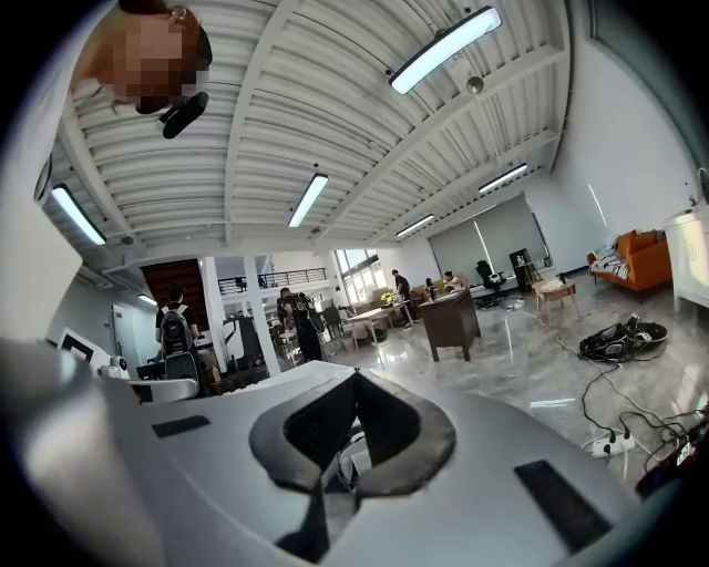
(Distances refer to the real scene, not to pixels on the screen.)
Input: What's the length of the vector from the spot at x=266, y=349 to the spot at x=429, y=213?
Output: ~4.9 meters
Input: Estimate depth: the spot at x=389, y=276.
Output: Its depth is about 4.5 meters.
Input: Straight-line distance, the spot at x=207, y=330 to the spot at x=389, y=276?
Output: I get 4.6 meters.
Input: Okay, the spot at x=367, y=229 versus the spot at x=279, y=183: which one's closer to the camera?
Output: The spot at x=279, y=183 sits closer.
